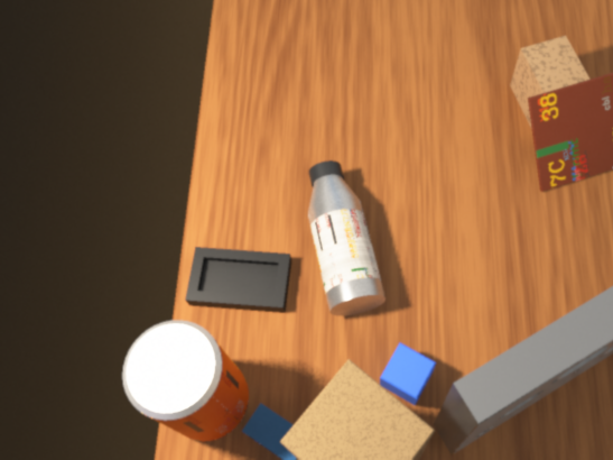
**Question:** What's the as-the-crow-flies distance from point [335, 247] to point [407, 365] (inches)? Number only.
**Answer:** 4.3

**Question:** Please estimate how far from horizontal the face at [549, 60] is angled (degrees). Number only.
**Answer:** 0

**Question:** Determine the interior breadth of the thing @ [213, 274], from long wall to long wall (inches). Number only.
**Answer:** 1.2

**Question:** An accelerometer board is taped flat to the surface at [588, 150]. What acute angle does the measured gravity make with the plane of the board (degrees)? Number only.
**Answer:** 41

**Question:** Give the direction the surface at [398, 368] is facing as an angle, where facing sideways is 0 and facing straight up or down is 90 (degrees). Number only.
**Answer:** 90

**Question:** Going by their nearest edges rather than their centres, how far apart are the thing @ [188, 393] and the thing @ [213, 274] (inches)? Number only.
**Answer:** 1.7

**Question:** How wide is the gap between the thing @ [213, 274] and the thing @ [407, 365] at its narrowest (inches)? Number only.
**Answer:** 3.9

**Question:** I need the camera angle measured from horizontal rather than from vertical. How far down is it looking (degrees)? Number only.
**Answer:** 67

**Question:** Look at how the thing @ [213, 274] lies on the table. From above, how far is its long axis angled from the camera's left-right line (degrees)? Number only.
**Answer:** 7

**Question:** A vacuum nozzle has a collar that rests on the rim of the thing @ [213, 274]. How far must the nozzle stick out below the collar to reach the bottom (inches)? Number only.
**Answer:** 0.3

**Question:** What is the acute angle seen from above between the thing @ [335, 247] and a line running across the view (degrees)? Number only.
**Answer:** 78

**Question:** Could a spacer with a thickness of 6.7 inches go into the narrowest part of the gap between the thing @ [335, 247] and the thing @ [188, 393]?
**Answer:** No

